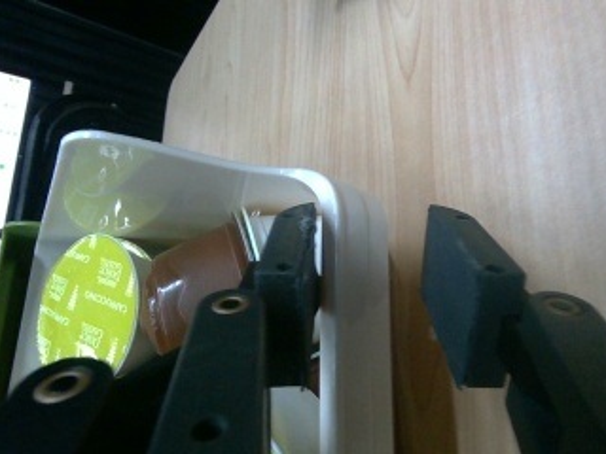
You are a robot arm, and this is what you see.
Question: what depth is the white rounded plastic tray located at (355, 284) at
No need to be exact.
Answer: 0.09m

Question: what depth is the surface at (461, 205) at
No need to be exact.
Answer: 0.14m

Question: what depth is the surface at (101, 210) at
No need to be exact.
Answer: 0.15m

